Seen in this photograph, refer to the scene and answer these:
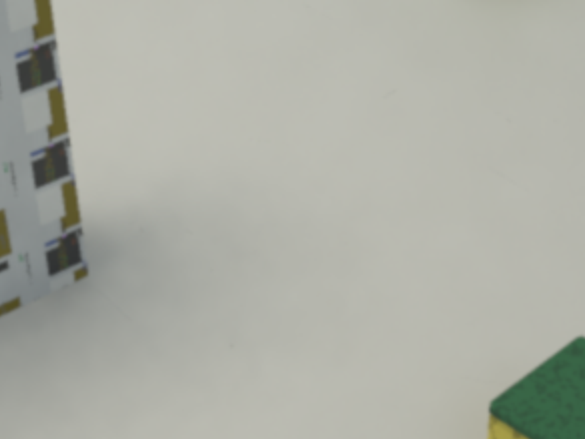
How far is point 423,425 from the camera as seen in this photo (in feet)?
1.988

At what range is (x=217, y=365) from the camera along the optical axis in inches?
25.23

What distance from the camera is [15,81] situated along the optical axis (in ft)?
2.019

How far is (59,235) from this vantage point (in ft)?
2.207
